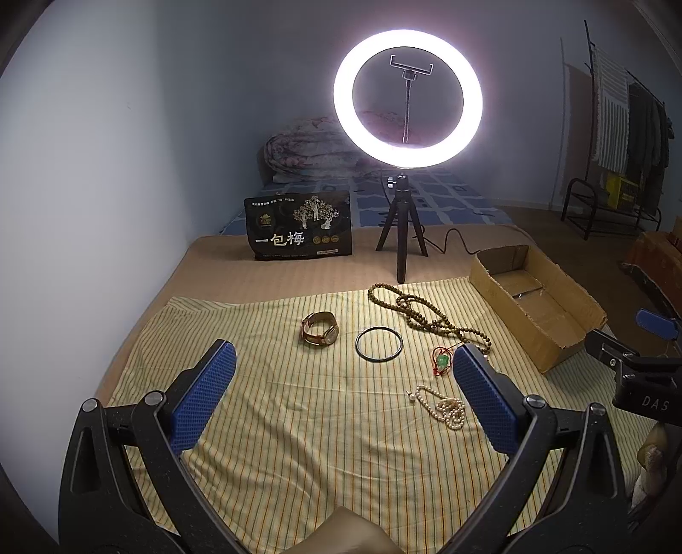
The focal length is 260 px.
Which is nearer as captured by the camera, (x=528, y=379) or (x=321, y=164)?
(x=528, y=379)

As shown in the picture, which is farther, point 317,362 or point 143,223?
point 143,223

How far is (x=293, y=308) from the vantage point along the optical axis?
17.93 inches

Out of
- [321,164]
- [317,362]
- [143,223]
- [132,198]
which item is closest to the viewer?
[317,362]

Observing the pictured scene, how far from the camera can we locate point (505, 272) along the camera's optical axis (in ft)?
1.608

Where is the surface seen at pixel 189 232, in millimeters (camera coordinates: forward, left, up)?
(656, 433, 105)

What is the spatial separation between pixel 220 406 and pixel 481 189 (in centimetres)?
200.0

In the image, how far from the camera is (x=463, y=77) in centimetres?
30.7

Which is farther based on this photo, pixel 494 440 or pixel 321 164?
pixel 321 164

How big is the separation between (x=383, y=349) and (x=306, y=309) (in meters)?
0.156

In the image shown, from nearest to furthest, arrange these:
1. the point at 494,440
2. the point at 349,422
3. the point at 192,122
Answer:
the point at 494,440, the point at 349,422, the point at 192,122

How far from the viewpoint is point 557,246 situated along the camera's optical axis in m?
1.207

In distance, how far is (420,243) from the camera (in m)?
0.568

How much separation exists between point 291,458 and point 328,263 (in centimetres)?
41.1

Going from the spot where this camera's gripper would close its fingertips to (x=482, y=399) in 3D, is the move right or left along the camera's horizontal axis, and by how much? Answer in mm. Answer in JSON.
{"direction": "right", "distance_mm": 51}

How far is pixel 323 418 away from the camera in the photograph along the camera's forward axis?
0.283 m

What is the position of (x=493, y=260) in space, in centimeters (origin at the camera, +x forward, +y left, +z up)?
(47.2, -31.0, 1.8)

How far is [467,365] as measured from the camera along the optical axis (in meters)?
0.092

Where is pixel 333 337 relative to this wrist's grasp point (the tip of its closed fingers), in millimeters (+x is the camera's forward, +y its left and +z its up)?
(259, 12, -70)

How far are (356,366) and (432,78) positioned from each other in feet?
5.674

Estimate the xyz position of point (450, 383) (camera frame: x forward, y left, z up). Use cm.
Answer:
(30.8, -14.6, -15.4)

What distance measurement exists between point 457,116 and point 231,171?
836mm

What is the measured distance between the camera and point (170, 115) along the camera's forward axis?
1.619 ft

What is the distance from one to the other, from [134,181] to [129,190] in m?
0.026

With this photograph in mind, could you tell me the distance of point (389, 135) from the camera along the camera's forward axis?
0.423m

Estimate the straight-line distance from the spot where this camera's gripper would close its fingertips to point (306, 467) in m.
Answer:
0.215

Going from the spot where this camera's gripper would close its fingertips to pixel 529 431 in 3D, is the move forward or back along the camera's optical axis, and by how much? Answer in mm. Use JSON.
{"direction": "back", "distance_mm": 83}
